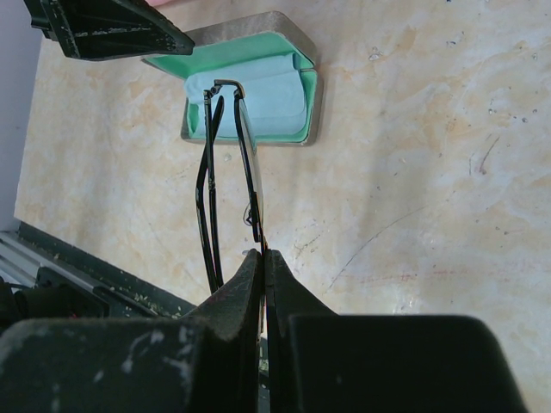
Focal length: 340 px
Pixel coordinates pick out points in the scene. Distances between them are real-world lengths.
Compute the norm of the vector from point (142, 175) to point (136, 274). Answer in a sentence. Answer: From point (142, 175) to point (136, 274) it is 12.7 cm.
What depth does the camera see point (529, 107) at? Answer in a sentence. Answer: Point (529, 107) lies at roughly 22.0 cm from the camera.
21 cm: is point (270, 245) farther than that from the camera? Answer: Yes.
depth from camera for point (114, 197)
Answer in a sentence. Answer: The range from the camera to point (114, 197) is 46.6 cm.
